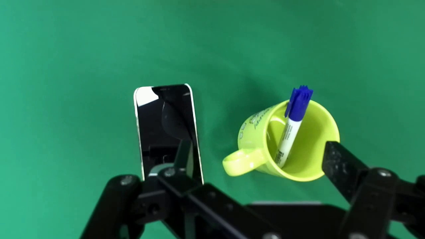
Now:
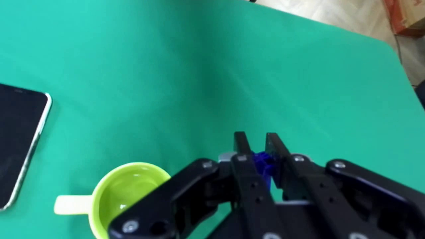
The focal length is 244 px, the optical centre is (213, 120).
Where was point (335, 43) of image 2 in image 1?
out of view
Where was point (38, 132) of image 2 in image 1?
[195, 121]
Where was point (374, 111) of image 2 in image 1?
out of view
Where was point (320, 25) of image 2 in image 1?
out of view
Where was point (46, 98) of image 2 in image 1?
[187, 87]
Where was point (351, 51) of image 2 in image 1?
out of view
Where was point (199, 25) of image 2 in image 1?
out of view
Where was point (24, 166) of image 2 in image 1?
[199, 154]
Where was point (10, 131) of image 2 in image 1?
[174, 128]
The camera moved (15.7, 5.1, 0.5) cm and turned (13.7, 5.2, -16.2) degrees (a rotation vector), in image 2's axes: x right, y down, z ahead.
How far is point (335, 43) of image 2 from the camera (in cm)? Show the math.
Match in image 1: out of view, so can't triangulate
Estimated depth ≈ 54.8 cm
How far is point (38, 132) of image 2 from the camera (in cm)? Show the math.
Match in image 1: (195, 121)
Lens distortion: small
With the camera's turn undone = (195, 121) rotated by (-13.7, -5.2, 16.2) degrees = (164, 172)
Parallax in x = 164 - 38 = 126 px
Pixels from centre = 164 - 213 = -49 px
Depth = (focal length * move right - pixels from centre * move ahead) / parallax = (244 * 15.7 - (-49) * 0.5) / 126 = (3830.8 - (-24.5)) / 126 = 3855.3 / 126 = 30.6 cm
